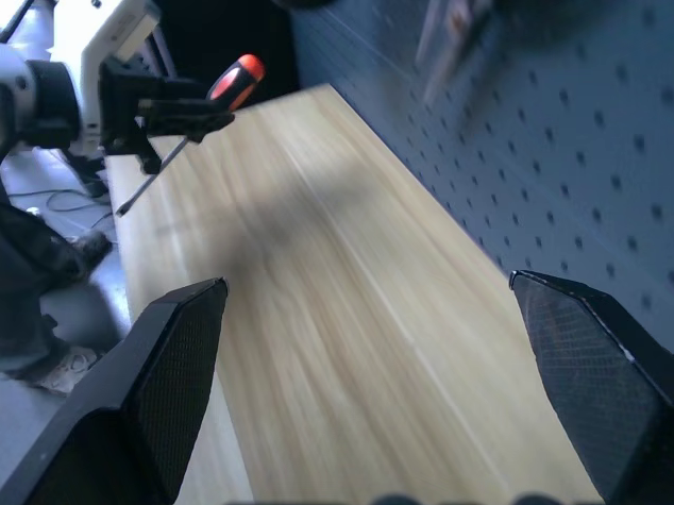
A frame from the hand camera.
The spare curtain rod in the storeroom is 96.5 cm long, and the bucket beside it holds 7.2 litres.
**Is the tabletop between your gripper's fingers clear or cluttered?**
The tabletop between my fingers is clear.

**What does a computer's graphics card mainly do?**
A graphics card mainly produces the images that are shown on a display.

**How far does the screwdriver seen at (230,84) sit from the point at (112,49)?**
~100mm

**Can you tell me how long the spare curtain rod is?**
The spare curtain rod is 96.5 cm long.

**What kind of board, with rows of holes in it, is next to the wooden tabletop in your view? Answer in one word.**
Pegboard

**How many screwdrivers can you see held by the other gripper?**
One screwdriver

